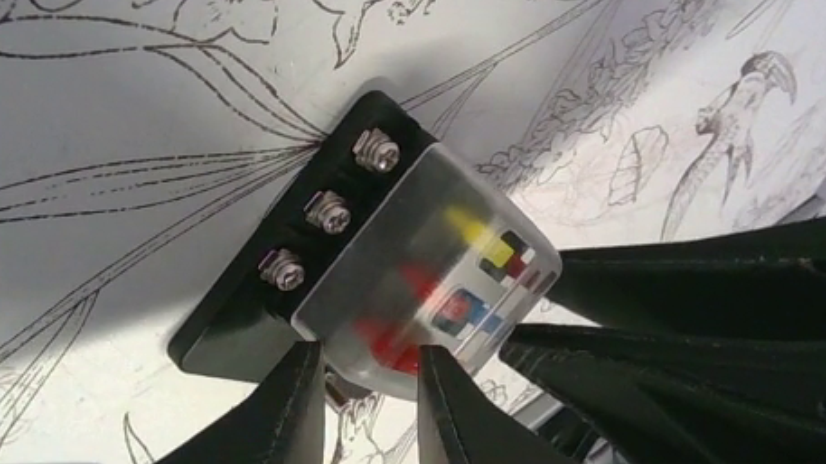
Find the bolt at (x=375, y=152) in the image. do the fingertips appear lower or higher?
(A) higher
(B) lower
(B) lower
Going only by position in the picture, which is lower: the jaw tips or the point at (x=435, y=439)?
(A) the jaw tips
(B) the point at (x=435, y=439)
(B) the point at (x=435, y=439)
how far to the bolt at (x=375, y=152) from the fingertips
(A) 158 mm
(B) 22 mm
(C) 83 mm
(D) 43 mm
(D) 43 mm
